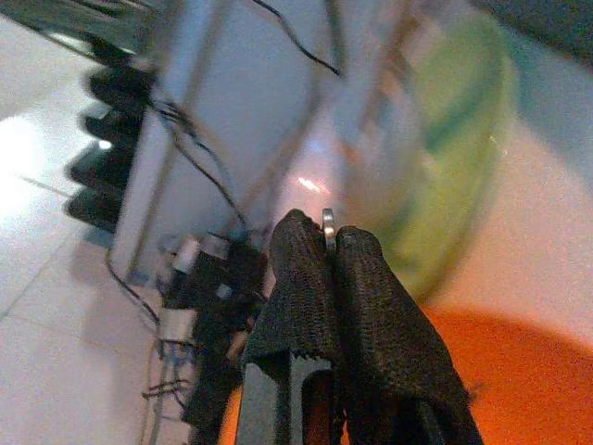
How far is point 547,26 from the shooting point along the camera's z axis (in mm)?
202

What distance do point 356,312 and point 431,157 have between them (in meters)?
0.207

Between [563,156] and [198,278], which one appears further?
[198,278]

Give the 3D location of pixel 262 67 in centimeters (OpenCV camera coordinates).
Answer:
(-3.9, -17.5, 42.0)

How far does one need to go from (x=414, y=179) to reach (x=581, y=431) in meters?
0.161

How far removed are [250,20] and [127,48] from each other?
18.4 cm

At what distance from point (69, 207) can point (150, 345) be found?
27.5cm

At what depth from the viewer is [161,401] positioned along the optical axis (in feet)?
1.894

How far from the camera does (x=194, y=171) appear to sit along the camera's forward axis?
0.521m

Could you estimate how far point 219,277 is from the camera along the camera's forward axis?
0.514 meters

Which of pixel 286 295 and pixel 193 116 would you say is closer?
pixel 286 295

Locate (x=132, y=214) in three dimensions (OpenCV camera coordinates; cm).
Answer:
(-25.4, -1.0, 57.3)

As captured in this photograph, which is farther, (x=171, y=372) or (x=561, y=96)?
(x=171, y=372)

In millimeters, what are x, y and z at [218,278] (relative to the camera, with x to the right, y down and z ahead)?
(-109, 80, 514)

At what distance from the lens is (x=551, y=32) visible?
0.196 metres

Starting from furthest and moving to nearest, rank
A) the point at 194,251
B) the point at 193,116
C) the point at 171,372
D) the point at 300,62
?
the point at 171,372 → the point at 194,251 → the point at 193,116 → the point at 300,62

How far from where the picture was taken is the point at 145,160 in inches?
19.86

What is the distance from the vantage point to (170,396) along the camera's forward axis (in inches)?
23.13

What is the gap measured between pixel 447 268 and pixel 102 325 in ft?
1.944

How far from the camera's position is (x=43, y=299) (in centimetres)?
59.3

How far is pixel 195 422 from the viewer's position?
1.099 feet

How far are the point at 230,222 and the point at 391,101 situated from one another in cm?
41.1

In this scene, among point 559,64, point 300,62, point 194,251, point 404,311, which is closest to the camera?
point 404,311
